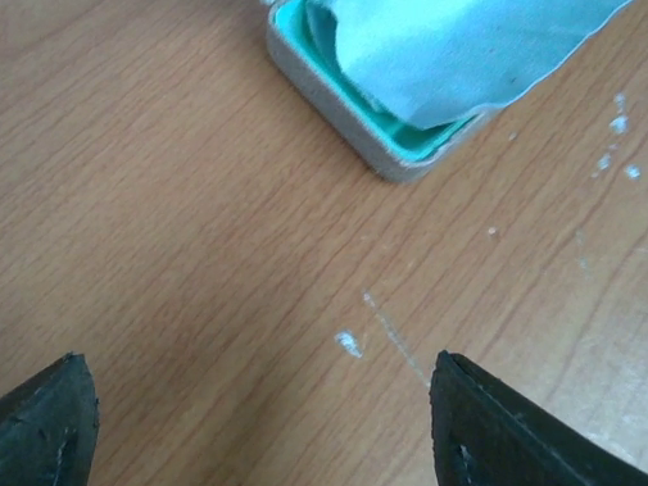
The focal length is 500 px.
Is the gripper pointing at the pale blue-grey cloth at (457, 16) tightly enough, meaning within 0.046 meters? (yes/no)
no
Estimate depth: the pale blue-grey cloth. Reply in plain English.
Its depth is about 0.159 meters.
